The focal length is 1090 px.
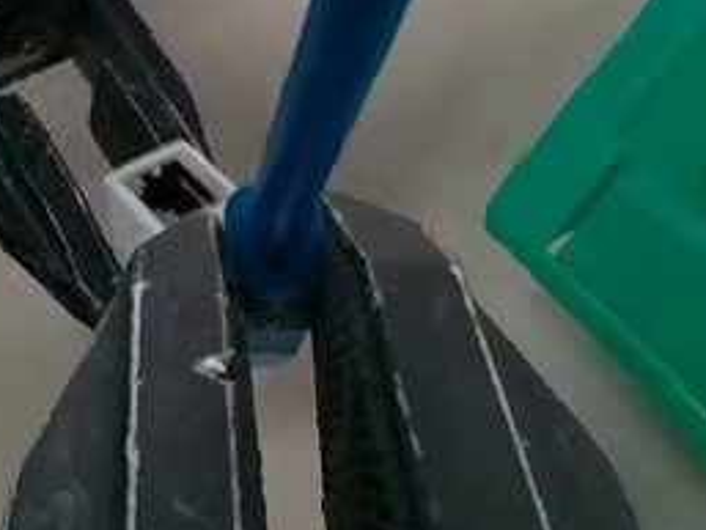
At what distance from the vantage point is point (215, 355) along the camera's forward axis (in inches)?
2.87

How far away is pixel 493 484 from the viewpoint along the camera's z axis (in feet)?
0.219

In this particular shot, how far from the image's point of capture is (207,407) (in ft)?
0.225

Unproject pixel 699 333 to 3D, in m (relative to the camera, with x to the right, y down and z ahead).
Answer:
(0.054, 0.010, 0.187)

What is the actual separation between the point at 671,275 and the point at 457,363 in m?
0.121

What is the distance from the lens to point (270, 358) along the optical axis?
3.80 inches

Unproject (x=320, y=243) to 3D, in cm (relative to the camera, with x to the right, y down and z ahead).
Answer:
(-0.3, -0.2, 8.5)

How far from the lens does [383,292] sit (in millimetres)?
79

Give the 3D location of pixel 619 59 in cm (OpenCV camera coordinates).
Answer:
(4.3, -3.4, 18.3)

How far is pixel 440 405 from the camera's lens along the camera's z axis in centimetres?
7.1

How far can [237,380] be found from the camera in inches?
2.81

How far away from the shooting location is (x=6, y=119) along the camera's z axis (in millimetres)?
184

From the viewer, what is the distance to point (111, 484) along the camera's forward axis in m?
0.063

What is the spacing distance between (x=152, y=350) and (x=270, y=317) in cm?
1.9

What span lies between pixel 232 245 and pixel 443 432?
0.025m
